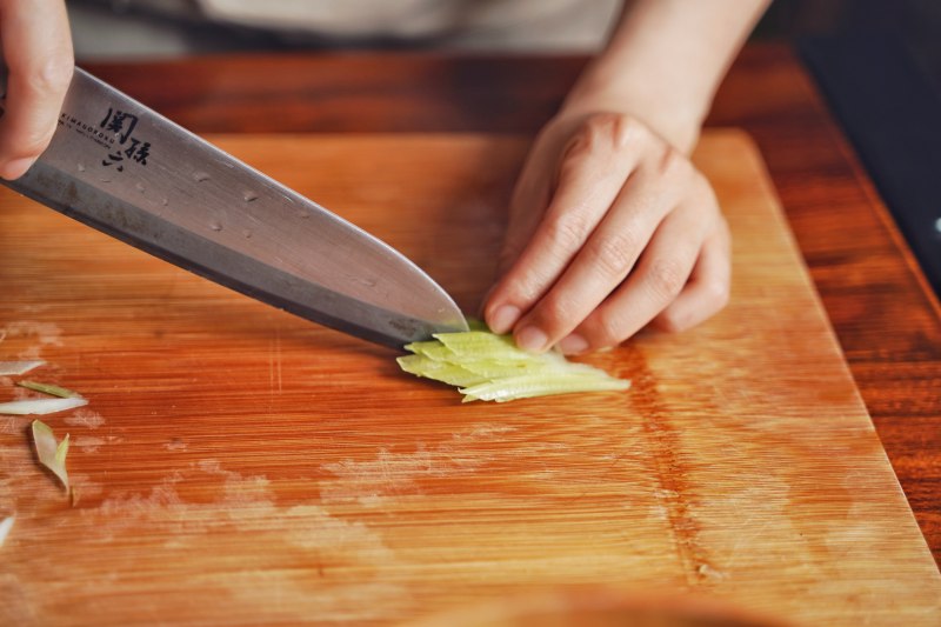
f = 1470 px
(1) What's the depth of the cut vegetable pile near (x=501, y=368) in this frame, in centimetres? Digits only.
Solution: 54.0
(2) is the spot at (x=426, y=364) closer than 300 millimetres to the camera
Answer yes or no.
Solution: No
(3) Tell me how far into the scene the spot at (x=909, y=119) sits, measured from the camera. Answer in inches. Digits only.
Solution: 26.6
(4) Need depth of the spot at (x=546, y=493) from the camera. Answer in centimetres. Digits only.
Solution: 50.3
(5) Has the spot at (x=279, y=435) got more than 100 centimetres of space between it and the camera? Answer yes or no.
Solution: No
